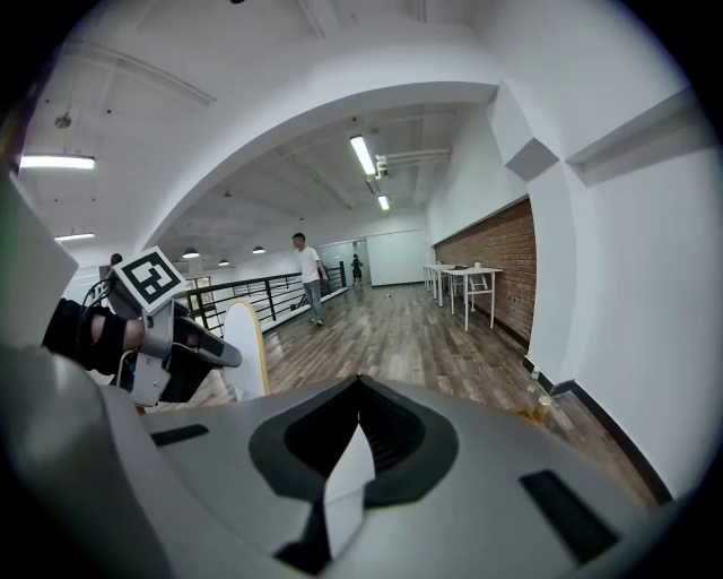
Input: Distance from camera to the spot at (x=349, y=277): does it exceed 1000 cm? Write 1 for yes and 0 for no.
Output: 0
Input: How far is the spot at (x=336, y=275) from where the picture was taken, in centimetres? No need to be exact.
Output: It's roughly 572 cm from the lens.
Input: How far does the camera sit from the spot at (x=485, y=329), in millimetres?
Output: I'd say 1864 mm.
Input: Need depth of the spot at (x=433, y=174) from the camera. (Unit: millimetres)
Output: About 3558 mm.
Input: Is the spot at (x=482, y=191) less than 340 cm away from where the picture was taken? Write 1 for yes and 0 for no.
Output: 1
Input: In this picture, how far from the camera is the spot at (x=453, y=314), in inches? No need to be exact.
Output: Depth: 102 in.
